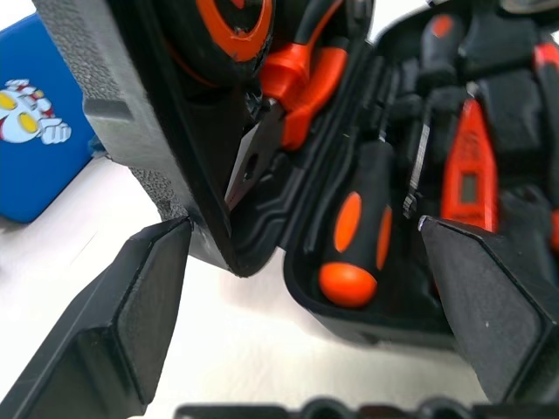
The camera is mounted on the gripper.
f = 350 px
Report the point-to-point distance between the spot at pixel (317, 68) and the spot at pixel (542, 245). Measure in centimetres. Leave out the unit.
12.8
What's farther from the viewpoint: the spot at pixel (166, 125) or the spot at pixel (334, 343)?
spot at pixel (334, 343)
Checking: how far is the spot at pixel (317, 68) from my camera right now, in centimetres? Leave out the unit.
17.9
